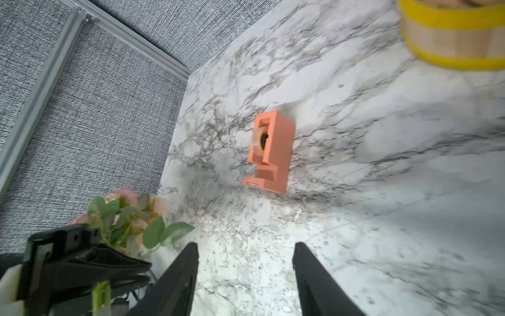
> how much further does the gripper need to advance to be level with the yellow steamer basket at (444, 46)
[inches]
Approx. 5.5 in
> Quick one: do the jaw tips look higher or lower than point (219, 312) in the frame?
Higher
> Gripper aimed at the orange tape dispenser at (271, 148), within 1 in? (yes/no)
No
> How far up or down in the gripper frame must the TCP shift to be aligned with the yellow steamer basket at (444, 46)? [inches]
Up by 3.9 in
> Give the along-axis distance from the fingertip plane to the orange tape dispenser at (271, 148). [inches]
Approx. 6.9 in
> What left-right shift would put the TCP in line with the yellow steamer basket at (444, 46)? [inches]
Right by 7.7 in
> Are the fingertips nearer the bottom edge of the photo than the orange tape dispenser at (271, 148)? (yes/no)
Yes
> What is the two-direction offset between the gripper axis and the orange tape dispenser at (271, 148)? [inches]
Right by 1.3 in and down by 0.9 in
